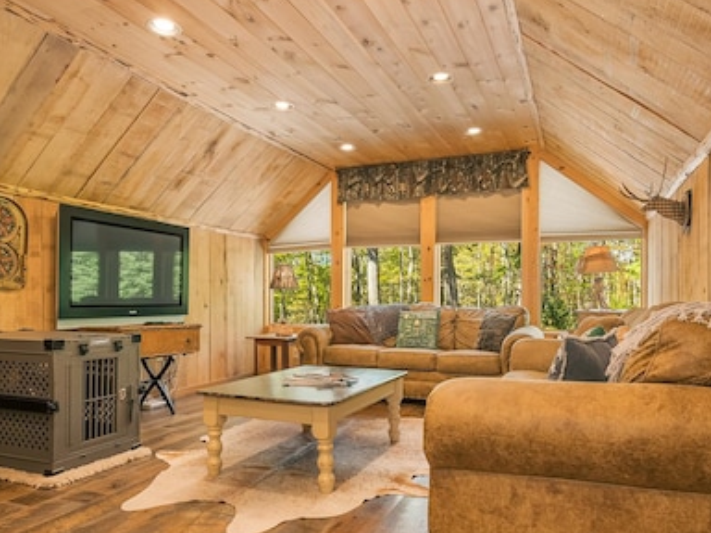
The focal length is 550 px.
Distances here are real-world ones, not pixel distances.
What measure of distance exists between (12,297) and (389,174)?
12.0 feet

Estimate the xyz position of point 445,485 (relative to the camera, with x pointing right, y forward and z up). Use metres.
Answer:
(0.29, 1.73, -0.70)

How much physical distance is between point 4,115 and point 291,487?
2.79 meters

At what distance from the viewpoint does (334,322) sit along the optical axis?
5.23 meters

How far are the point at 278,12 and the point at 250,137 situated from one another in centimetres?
232

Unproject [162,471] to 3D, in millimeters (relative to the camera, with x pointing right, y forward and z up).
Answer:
(-1062, 3016, -1129)

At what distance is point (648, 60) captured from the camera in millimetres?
2250

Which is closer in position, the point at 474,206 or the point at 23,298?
the point at 23,298

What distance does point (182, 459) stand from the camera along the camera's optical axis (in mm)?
3206

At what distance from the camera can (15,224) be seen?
12.9ft

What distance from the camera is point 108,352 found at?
3.29 m

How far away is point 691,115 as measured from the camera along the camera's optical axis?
2467 millimetres

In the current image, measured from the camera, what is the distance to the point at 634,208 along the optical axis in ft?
16.5

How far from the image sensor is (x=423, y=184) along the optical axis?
19.2ft

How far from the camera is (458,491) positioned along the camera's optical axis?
5.61 ft

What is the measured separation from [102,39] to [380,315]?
320 cm

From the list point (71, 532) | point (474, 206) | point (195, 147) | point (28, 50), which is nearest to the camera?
point (71, 532)

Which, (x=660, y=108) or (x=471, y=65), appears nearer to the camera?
(x=660, y=108)

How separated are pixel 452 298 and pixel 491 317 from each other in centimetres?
157

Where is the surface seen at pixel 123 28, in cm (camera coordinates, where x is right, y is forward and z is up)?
(-124, 301, 127)

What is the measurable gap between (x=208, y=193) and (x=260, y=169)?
0.57m

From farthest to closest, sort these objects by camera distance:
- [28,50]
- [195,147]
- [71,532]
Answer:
[195,147] > [28,50] > [71,532]

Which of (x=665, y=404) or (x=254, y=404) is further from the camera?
(x=254, y=404)
